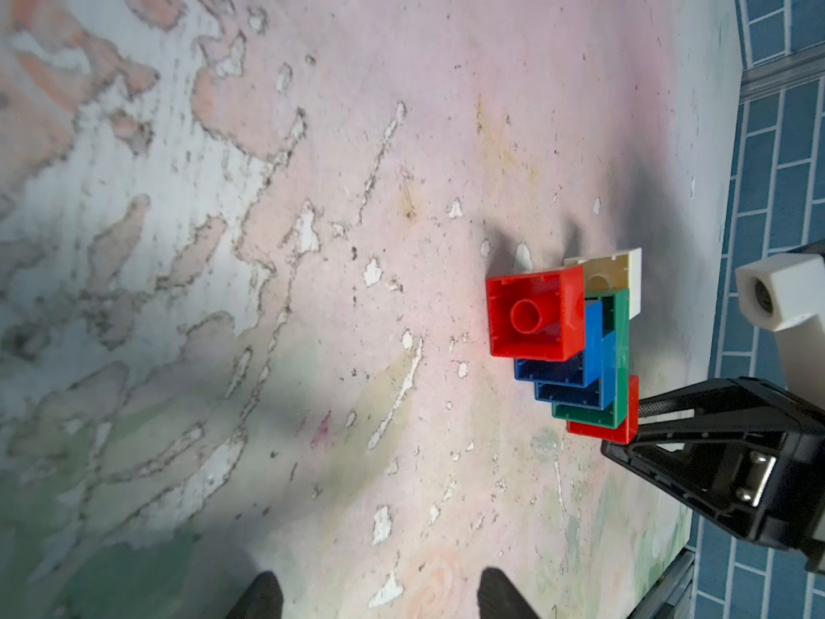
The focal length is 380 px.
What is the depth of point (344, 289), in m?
0.11
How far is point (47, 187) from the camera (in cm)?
6.5
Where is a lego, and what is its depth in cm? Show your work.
Pixel: (534, 302)
Edge pixels: (534, 273), (540, 359)
Apparent size = sqrt((540 - 534)^2 + (359 - 273)^2) = 86 px
True size ≈ 3.0 cm
Depth = focal length * true size / apparent size = 380 * 3.0 / 86 = 13.3 cm
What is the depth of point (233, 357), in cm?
8.9
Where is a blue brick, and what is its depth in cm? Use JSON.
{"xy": [800, 99], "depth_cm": 58.1}
